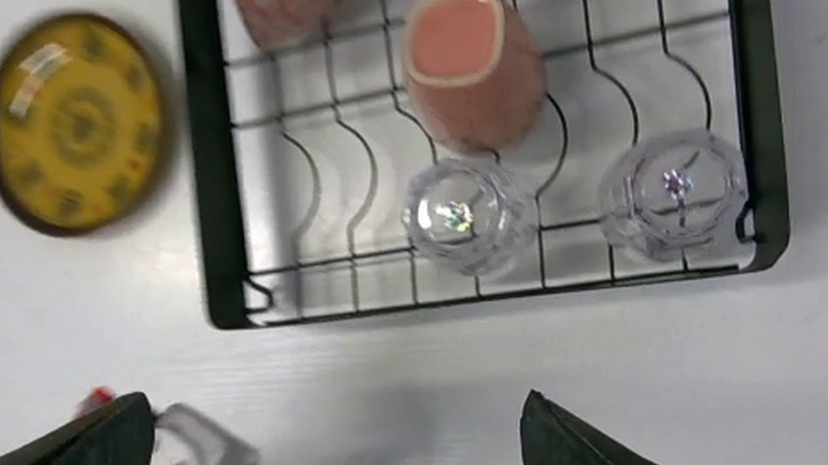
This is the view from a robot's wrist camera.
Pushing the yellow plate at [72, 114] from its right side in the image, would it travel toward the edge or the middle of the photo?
The edge
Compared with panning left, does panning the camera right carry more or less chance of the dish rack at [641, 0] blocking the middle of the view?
More
